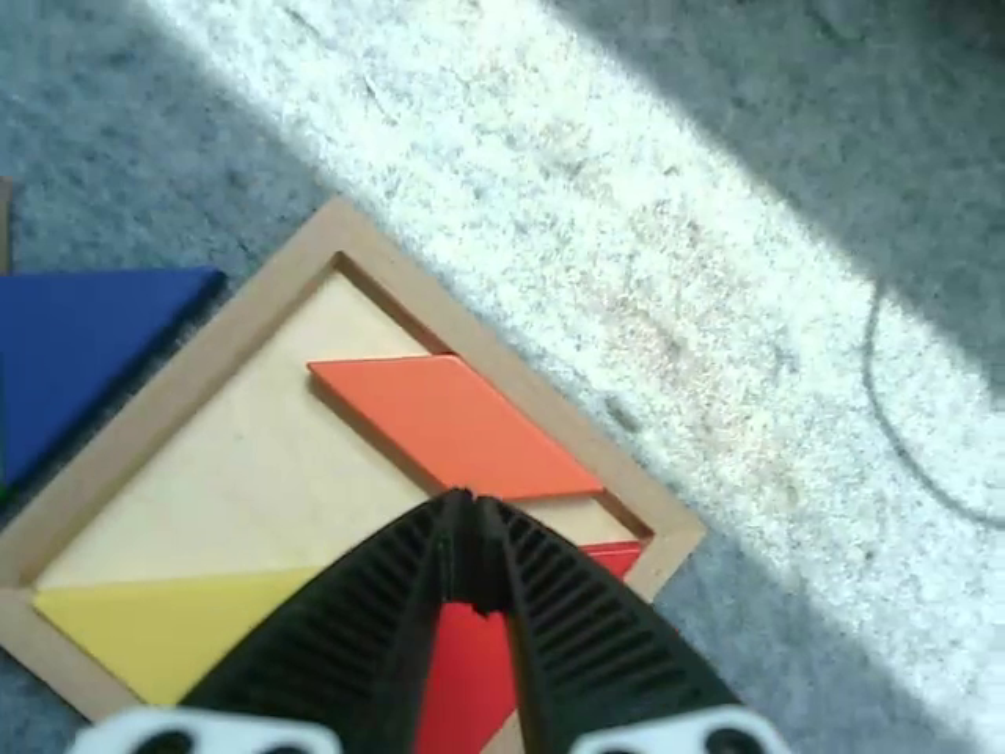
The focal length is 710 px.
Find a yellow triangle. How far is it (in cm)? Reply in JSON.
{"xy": [159, 635], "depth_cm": 15.5}
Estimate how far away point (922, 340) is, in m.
0.196
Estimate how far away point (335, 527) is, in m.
0.168
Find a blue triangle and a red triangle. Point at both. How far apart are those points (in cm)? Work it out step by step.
Blue triangle: at (74, 329), depth ≈ 15.9 cm
Red triangle: at (468, 702), depth ≈ 16.2 cm
Difference across the image ≈ 12.2 cm
Depth difference = 16.2 − 15.9 = 0.3 cm
Straight-line distance = √(difference across the image² + depth difference²) = √(12.2² + 0.3²) = 12.2 cm
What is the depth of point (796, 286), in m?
0.193
